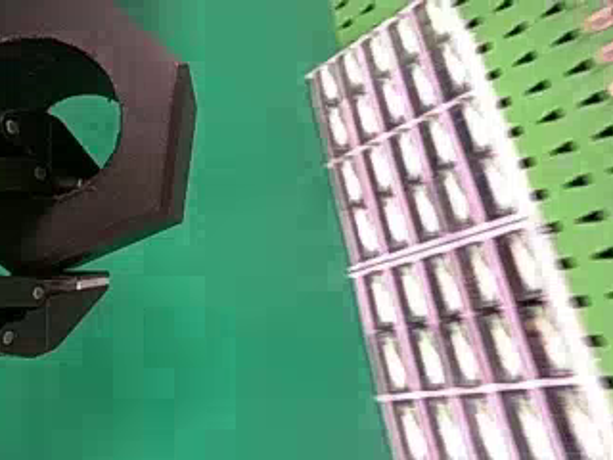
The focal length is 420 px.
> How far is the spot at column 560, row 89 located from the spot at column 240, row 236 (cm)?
49.4 cm
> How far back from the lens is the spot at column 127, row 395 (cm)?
26.9 cm
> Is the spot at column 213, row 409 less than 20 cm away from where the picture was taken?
no
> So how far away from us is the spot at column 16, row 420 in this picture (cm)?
21.3 cm
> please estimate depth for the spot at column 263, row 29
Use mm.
605 mm
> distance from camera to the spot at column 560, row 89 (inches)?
23.3 in
